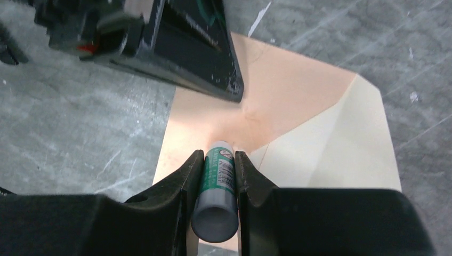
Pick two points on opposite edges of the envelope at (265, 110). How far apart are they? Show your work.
Real size ≈ 14.8 cm
Opposite edges: (171, 107), (385, 114)
Size in the image = sqrt((385 - 171)^2 + (114 - 107)^2) = 214 px
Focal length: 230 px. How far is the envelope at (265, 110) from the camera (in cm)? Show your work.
Depth = focal length * real size / size in the image = 230 * 14.8 / 214 = 15.9 cm
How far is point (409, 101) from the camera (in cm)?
15.8
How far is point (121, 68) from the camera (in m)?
0.105
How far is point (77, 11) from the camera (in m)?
0.071
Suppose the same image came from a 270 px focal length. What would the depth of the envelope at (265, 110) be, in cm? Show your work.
Depth = focal length * real size / size in the image = 270 * 14.8 / 214 = 18.7 cm
